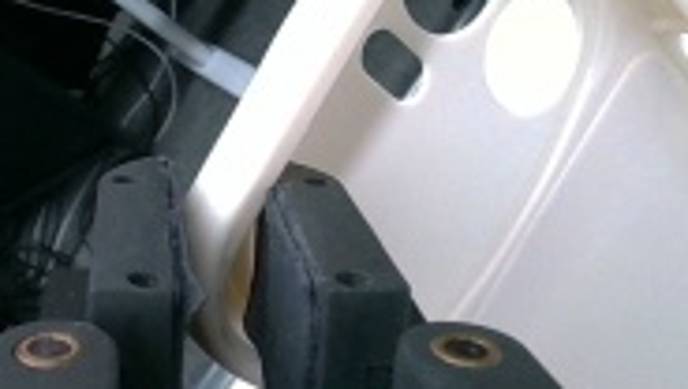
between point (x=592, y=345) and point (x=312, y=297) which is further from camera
point (x=592, y=345)

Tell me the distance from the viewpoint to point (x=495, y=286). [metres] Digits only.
0.158

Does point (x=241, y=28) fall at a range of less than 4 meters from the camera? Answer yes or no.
Yes

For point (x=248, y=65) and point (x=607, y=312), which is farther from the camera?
point (x=248, y=65)

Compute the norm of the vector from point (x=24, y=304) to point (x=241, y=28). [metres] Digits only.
0.718

